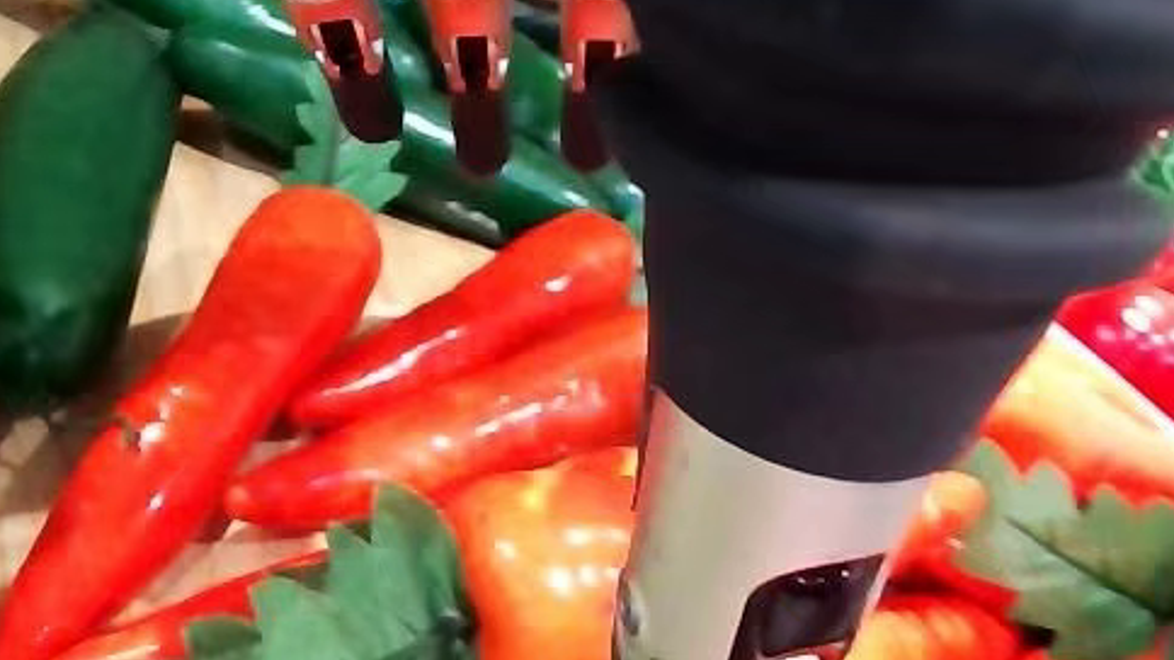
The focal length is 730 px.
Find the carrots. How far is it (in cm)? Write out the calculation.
Location: (197, 416)
Edges: (115, 409), (226, 487)
Apparent size = sqrt((226 - 115)**2 + (487 - 409)**2) = 136 px
Actual size ~ 3.1 cm
Depth = focal length * actual size / apparent size = 730 * 3.1 / 136 = 16.6 cm
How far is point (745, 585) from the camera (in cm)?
7.3
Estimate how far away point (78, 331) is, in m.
0.19
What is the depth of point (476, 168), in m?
0.20
